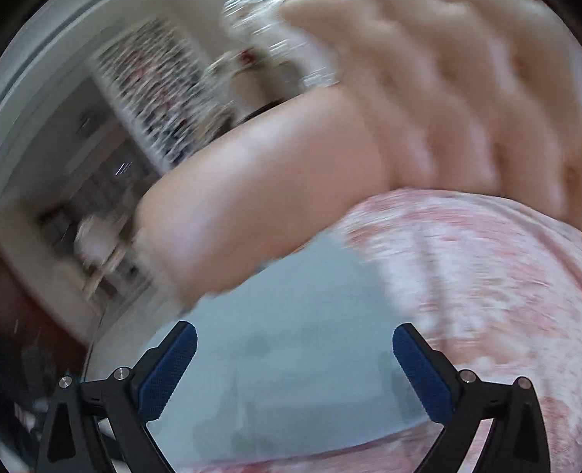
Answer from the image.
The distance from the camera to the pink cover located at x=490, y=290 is 14.5cm.
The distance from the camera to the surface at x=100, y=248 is 243.2cm.
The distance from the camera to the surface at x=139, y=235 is 38.1cm.
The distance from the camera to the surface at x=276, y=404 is 13.3cm.
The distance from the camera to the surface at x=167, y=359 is 7.4cm.
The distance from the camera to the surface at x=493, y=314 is 12.8cm.
